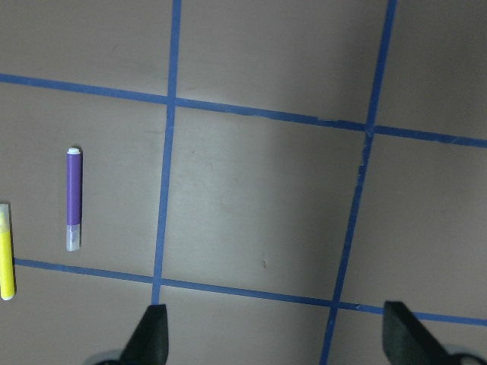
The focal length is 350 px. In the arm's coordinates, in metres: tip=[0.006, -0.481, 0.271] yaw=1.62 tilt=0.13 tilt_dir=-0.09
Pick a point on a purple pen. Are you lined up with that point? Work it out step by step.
Purple pen: pixel (73, 166)
Going straight down, the gripper lands at: (259, 178)
Offset right in the image ≈ -0.223 m
Offset up in the image ≈ 0.017 m
Image right, in the arm's axes = (cos(yaw), sin(yaw)) = (cos(1.62), sin(1.62)) = (-0.049, 0.999)
Image up, in the arm's axes = (-sin(yaw), cos(yaw)) = (-0.999, -0.049)
Move = offset right × image right + offset up × image up = -0.223 × (-0.049, 0.999) + 0.017 × (-0.999, -0.049) = (-0.006, -0.224) m
Target = tip + move = (0.006, -0.481) + (-0.006, -0.224) = (0.000, -0.705) m
Length of the move = √((-0.006)² + (-0.224)²) = 0.224 m
Lined up (within 0.02 m)? 0.224 ≥ 0.02, so no
